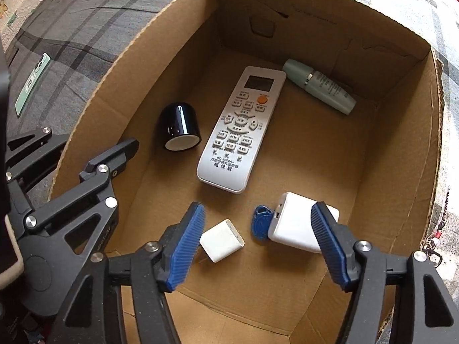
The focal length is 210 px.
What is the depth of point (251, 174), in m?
0.193
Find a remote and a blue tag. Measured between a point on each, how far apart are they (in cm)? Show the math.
Remote: pixel (243, 128), depth ≈ 18.3 cm
Blue tag: pixel (261, 221), depth ≈ 17.6 cm
Difference in the image plane ≈ 8.5 cm
Depth difference = 18.3 - 17.6 = 0.7 cm
Distance = √(difference in the image plane² + depth difference²) = √(8.5² + 0.7²) = 8.5 cm
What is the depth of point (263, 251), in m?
0.174
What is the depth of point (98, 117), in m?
0.104
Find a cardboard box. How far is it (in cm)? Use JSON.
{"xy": [409, 134], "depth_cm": 12.6}
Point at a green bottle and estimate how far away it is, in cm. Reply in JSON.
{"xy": [320, 86], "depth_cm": 19.4}
